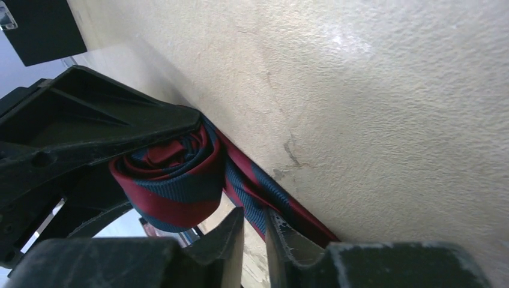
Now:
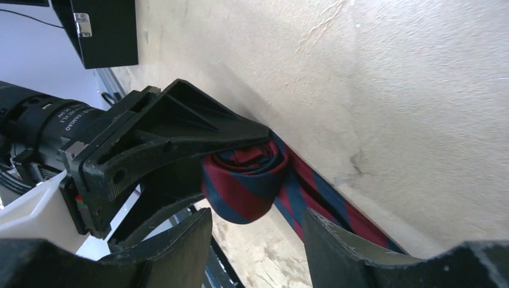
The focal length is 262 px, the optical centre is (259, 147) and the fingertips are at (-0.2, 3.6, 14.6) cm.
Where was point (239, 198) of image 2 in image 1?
[160, 208]
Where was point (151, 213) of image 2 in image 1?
[68, 232]
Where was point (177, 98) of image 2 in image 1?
[69, 90]
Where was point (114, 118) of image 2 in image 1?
out of view
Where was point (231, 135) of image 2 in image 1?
[144, 130]
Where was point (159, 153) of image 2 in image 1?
[29, 170]
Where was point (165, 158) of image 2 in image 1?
[44, 172]
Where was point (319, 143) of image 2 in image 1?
[248, 127]
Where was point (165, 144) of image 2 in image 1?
[33, 158]
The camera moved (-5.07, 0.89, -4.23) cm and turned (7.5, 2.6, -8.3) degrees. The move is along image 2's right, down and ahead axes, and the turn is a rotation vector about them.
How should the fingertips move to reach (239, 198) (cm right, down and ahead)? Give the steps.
Match in image 1: (160, 208)
Lens distortion: small
Without the rotation = (160, 208) rotated by (-7.5, -2.6, 8.3) degrees = (131, 230)
Shift in x = 131 - 239 = -108 px
Pixels from centre = 131 - 259 = -128 px
Depth = (focal length * move right - pixels from centre * move ahead) / shift = (262 * (-5.07) - (-128) * (-4.23)) / (-108) = (-1328.34 - 541.44) / (-108) = -1869.78 / (-108) = 17.3 cm
Right of the camera = (x - centre x) * depth / focal length = (239 - 259) * 17.3 / 262 = -1.3 cm
Down from the camera = (y - centre y) * depth / focal length = (198 - 147) * 17.3 / 262 = 3.4 cm
From the fingertips = (right, down, depth) - fingertips = (-1.3, 3.4, 17.3) - (-0.2, 3.6, 14.6) = (-1.1, -0.2, 2.7) cm
Between the fingers? no
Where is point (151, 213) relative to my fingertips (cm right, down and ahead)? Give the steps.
Match in image 1: (68, 232)
Lens distortion: small
Without the rotation = (68, 232) rotated by (-7.5, -2.6, 8.3) degrees = (26, 243)
Shift in x = 26 - 151 = -125 px
Pixels from centre = 26 - 259 = -233 px
Depth = (focal length * move right - pixels from centre * move ahead) / shift = (262 * (-5.07) - (-233) * (-4.23)) / (-125) = (-1328.34 - 985.59) / (-125) = -2313.93 / (-125) = 18.5 cm
Right of the camera = (x - centre x) * depth / focal length = (151 - 259) * 18.5 / 262 = -7.6 cm
Down from the camera = (y - centre y) * depth / focal length = (213 - 147) * 18.5 / 262 = 4.7 cm
From the fingertips = (right, down, depth) - fingertips = (-7.6, 4.7, 18.5) - (-0.2, 3.6, 14.6) = (-7.4, 1.1, 3.9) cm
Between the fingers? no
